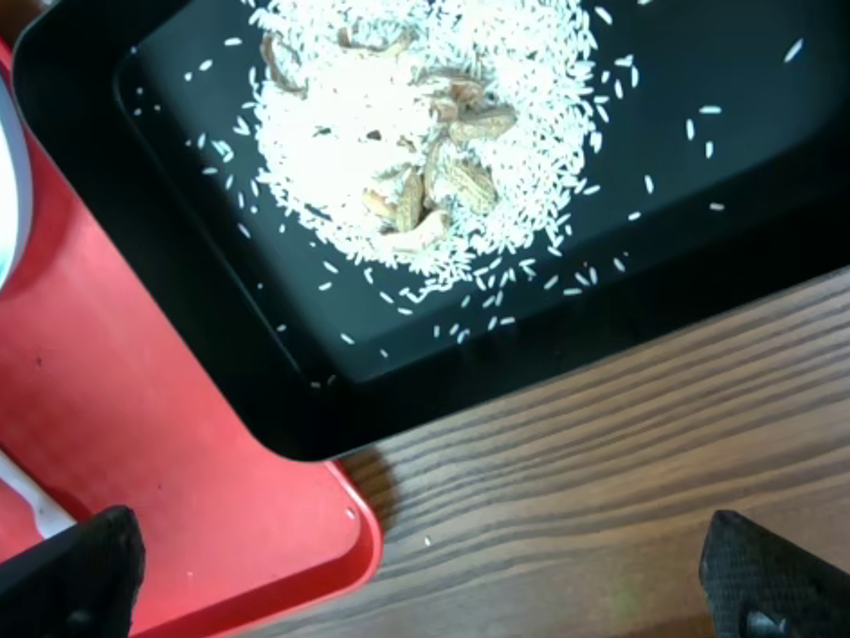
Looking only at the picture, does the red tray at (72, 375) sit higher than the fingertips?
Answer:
Yes.
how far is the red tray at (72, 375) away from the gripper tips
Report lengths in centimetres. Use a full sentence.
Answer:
From the fingertips, the distance to the red tray at (72, 375) comes to 27cm.
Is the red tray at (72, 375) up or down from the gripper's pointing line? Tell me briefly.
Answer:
Shift down.
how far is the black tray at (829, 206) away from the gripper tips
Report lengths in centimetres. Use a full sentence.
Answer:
From the fingertips, the distance to the black tray at (829, 206) comes to 20cm.
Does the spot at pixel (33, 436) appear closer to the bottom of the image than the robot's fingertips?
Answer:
No.
